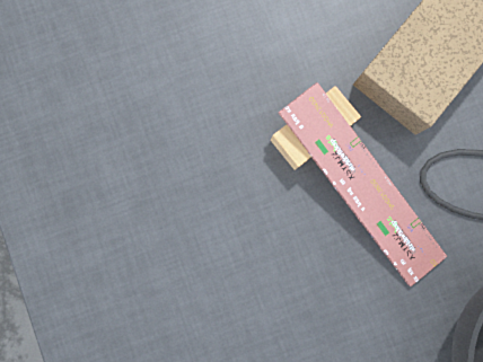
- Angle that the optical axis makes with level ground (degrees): 85
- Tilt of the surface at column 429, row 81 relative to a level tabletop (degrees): 0
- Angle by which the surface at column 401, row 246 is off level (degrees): 13
